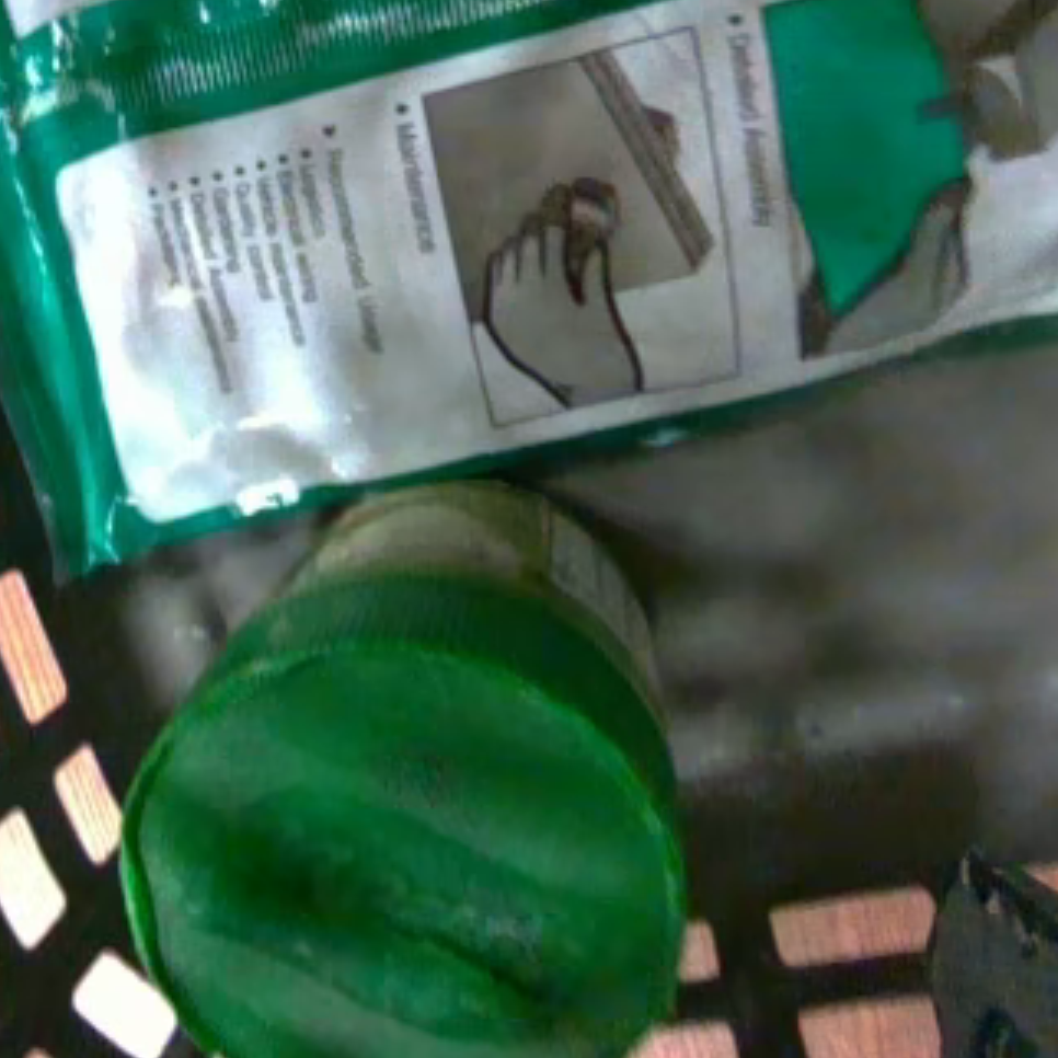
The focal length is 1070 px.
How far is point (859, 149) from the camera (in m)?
0.15
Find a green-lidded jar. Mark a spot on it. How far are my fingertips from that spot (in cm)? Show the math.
Where the fingertips would meet: pixel (376, 938), depth ≈ 9.5 cm
Green-lidded jar: pixel (402, 865), depth ≈ 12.2 cm
Forward = object depth - fingertip depth = 12.2 - 9.5 = 2.7 cm
Right of the fingertips ≈ 0.3 cm
Down from the fingertips ≈ 0.1 cm
Distance = √(forward² + right² + down²) = √(2.7² + 0.3² + 0.1²) = 2.7 cm
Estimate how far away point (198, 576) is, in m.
0.21
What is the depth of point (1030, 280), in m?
0.16
